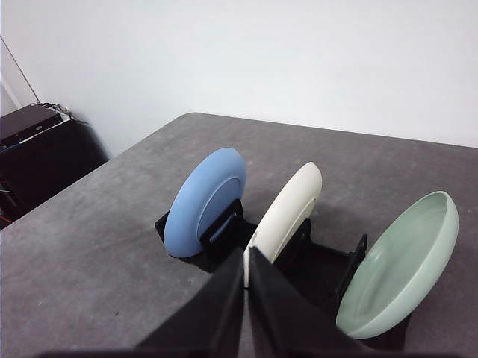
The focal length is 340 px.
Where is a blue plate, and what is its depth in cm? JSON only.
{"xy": [214, 184], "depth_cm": 49.2}
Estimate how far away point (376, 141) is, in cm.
76.6
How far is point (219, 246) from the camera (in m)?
0.580
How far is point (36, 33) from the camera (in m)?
1.487
